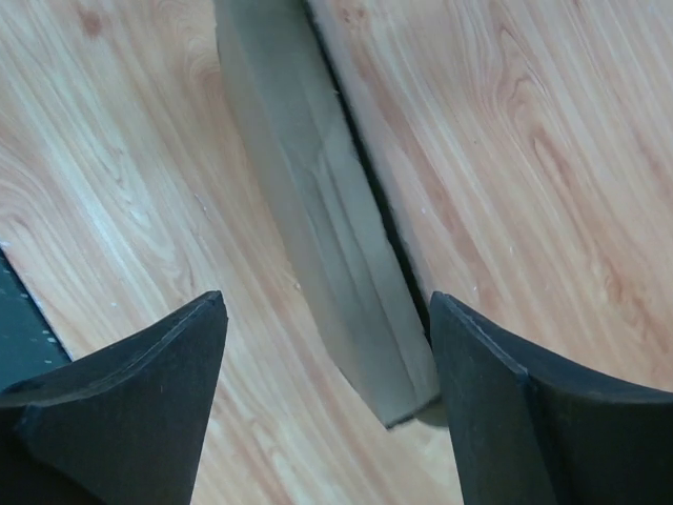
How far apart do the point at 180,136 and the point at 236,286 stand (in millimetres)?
105

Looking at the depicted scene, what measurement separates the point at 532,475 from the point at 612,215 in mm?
343

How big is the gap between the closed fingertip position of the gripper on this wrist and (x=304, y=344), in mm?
167

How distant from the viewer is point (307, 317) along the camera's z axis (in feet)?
1.016

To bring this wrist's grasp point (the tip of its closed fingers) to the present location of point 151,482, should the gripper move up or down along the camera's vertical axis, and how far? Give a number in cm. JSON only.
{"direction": "down", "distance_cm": 2.9}

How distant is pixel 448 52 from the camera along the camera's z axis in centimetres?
32.9

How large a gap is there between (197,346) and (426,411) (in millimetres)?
104

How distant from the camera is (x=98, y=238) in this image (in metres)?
0.282

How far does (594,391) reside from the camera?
6.9cm

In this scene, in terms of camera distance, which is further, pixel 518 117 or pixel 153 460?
pixel 518 117

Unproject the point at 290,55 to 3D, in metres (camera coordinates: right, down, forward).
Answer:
(-0.018, -0.075, 0.171)

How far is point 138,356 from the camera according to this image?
91mm

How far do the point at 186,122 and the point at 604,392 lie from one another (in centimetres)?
28.4

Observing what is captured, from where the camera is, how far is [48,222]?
276 millimetres

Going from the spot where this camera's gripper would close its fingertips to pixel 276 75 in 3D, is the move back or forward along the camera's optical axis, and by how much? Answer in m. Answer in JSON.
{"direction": "forward", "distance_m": 0.022}

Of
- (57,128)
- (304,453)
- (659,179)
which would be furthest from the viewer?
(659,179)

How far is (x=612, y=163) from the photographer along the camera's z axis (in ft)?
1.171

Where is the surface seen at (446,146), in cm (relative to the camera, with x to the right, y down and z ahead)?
(8.0, -7.7, 32.9)

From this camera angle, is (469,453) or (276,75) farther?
(276,75)

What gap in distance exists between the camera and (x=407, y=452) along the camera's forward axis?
32.4 centimetres

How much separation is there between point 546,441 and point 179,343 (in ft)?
0.255

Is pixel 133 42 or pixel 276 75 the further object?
pixel 133 42

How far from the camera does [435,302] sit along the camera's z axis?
14.4 cm

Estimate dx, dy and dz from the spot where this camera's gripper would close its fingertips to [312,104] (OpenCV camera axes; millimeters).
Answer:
(-1, -73, 22)

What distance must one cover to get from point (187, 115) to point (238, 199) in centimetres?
6.4

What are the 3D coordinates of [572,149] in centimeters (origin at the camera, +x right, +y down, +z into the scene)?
(18.2, -7.9, 35.0)

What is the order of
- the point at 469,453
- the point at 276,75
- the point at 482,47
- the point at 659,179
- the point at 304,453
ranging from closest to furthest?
1. the point at 469,453
2. the point at 276,75
3. the point at 304,453
4. the point at 482,47
5. the point at 659,179
